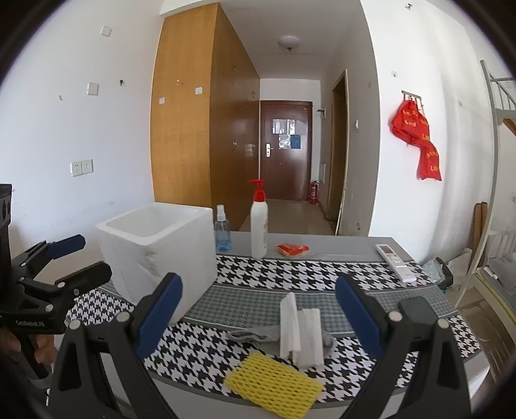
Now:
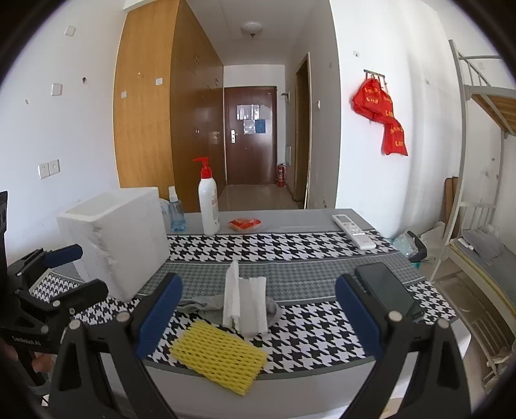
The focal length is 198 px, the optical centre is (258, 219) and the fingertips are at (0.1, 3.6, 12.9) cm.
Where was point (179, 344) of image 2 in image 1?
[235, 375]
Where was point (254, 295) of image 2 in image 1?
[309, 327]
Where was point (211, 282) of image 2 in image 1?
[263, 310]
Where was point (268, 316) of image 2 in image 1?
[324, 348]
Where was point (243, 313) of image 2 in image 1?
[302, 347]
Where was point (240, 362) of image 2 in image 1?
[297, 393]
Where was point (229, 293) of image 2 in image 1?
[287, 326]
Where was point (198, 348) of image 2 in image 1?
[255, 380]
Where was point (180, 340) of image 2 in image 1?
[235, 371]
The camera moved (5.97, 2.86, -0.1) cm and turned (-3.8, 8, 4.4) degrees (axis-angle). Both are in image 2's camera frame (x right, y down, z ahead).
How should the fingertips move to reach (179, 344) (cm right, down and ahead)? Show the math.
Match in image 1: (235, 375)
Lens distortion: too large to triangulate
Depth ≈ 20.5 cm
Right of the camera ≈ -10.2 cm
Down from the camera ≈ 16.2 cm
From the fingertips = (right, down, depth) - fingertips = (-10.2, 16.2, 20.5) - (0.1, 3.6, 12.9) = (-10.3, 12.6, 7.6) cm
Would the fingertips close on that exact spot? no
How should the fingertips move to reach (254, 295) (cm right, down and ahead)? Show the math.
Match in image 1: (309, 327)
Lens distortion: too large to triangulate
Depth ≈ 28.5 cm
Right of the camera ≈ -0.6 cm
Down from the camera ≈ 11.6 cm
From the fingertips = (right, down, depth) - fingertips = (-0.6, 11.6, 28.5) - (0.1, 3.6, 12.9) = (-0.7, 8.0, 15.6) cm
Would the fingertips close on that exact spot? no
